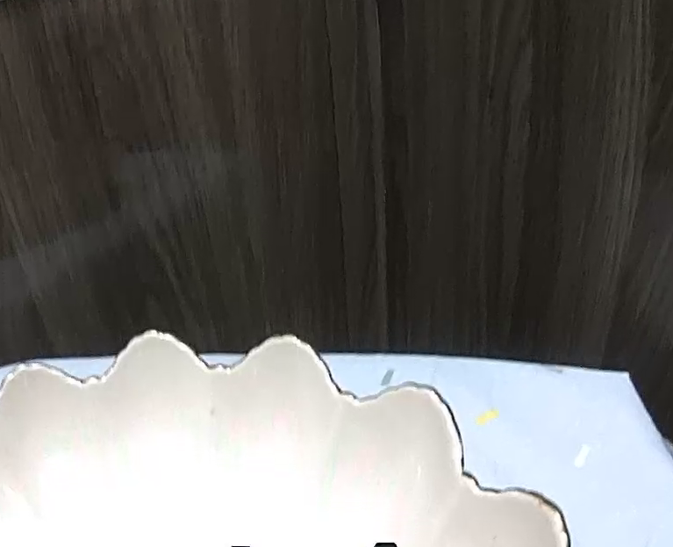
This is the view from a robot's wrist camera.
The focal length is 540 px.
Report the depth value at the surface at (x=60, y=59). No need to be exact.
13 in
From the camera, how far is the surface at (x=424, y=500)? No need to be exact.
7 in
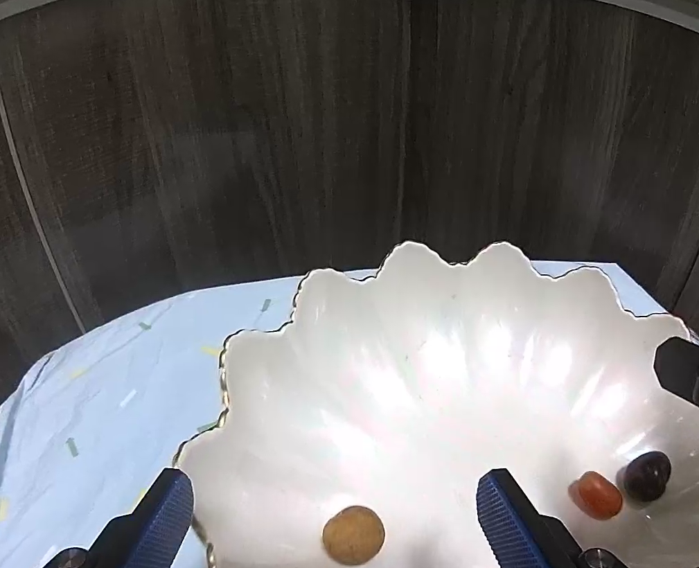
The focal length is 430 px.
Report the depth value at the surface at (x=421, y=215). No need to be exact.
23 in
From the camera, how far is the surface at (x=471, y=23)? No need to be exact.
16 in
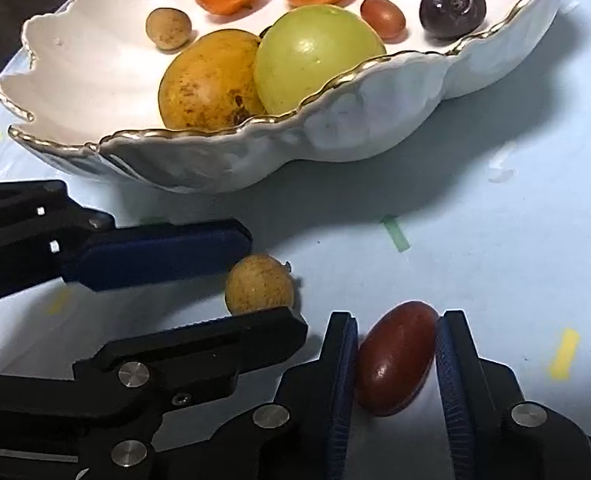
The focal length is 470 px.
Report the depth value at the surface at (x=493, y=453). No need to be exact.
3 in
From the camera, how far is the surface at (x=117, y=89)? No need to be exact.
9 in
